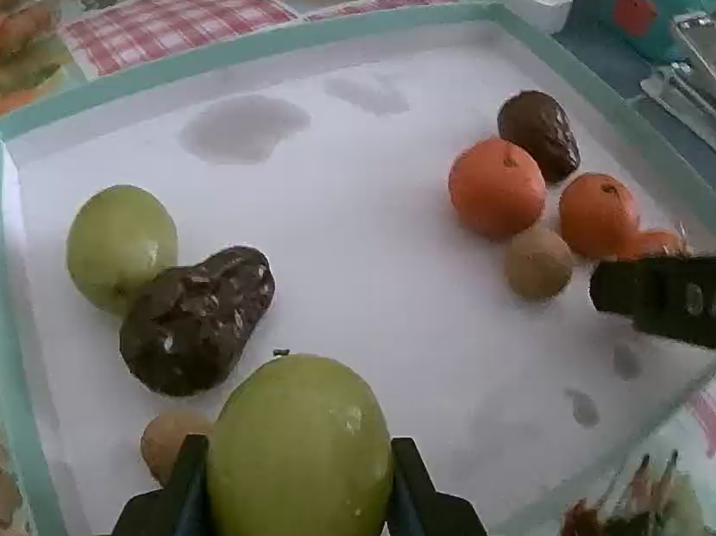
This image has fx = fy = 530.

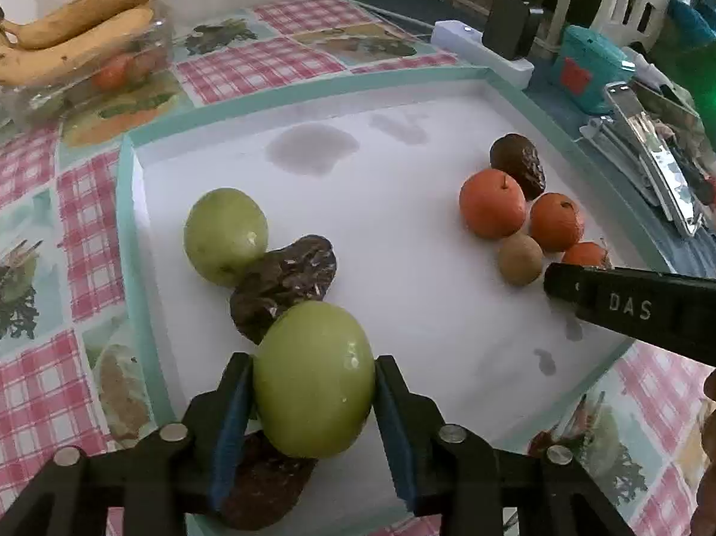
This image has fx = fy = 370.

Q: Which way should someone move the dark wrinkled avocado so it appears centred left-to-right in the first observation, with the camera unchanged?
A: right
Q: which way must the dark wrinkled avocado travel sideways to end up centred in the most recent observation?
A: left
